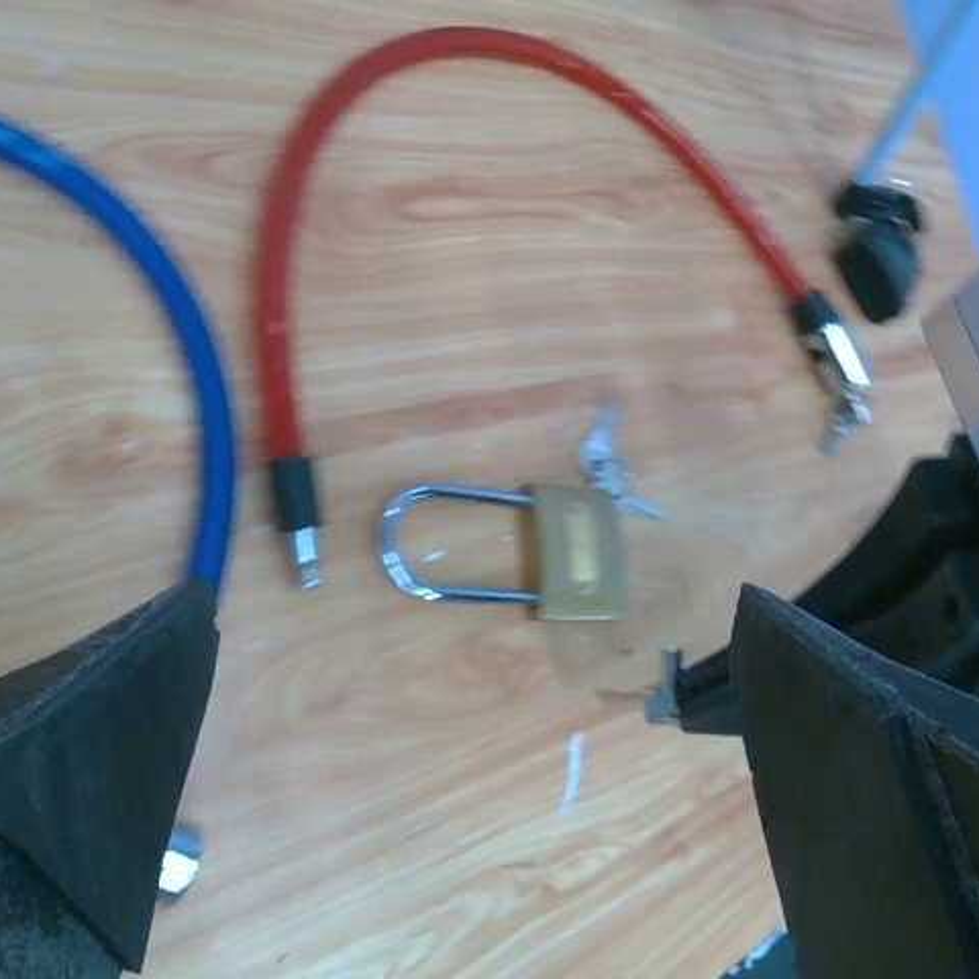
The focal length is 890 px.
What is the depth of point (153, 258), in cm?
29.7
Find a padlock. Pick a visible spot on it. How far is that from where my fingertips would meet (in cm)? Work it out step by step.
Where the fingertips would meet: at (472, 601), depth ≈ 14.9 cm
Padlock: at (576, 551), depth ≈ 36.6 cm
Forward = object depth - fingertip depth = 36.6 - 14.9 = 21.7 cm
Right of the fingertips ≈ 4.1 cm
Down from the fingertips ≈ 0.5 cm
Total distance = sqrt(forward^2 + right^2 + down^2) = sqrt(21.7^2 + 4.1^2 + 0.5^2) = 22.1 cm
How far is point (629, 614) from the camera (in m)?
0.40
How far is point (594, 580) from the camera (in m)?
0.37
